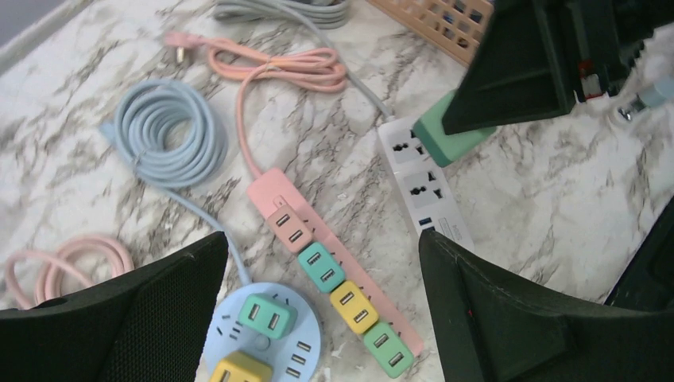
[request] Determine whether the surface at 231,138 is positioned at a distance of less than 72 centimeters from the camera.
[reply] yes
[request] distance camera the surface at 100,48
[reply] 43.6 centimeters
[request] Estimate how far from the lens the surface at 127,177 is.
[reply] 38.9 centimeters
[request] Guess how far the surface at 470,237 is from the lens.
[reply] 33.4 centimeters
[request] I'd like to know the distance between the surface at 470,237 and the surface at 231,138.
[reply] 28.1 centimeters
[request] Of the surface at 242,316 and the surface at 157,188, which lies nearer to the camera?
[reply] the surface at 242,316
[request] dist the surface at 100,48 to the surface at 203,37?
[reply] 15.0 centimeters
